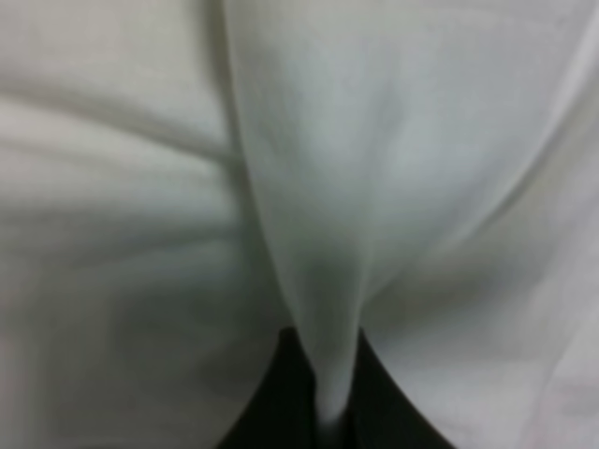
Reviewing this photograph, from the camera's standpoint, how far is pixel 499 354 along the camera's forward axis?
0.148 m

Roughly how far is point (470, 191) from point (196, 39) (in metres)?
0.069

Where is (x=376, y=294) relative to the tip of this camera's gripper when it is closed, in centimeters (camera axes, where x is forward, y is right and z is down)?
(1.5, 1.4, -1.5)

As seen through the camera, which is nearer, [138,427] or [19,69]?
[19,69]

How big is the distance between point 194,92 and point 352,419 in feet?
0.204

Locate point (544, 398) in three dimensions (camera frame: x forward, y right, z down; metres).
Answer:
(0.158, 0.068, 0.047)

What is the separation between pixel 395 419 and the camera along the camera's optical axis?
83 millimetres

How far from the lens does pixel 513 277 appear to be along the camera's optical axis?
13.9 centimetres

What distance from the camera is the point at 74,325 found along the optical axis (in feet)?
0.382

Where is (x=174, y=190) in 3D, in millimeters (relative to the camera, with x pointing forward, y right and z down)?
(109, -24, -7)

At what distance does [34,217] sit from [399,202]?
74mm

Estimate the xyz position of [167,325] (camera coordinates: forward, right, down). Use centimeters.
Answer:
(12.2, -2.8, 2.1)

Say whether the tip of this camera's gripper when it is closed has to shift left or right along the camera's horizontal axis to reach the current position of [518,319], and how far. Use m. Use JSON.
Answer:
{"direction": "right", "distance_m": 0.052}

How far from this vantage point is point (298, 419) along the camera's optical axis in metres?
0.083

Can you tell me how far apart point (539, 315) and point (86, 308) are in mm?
108

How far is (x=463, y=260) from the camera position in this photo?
0.444 ft

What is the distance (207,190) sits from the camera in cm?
11.1

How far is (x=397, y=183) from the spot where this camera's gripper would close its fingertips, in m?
0.044

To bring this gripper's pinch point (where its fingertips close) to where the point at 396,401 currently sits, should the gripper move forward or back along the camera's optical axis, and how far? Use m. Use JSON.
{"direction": "back", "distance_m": 0.032}

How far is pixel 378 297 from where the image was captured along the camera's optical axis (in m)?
0.135

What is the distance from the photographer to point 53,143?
0.102 m

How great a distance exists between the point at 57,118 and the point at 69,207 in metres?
0.017
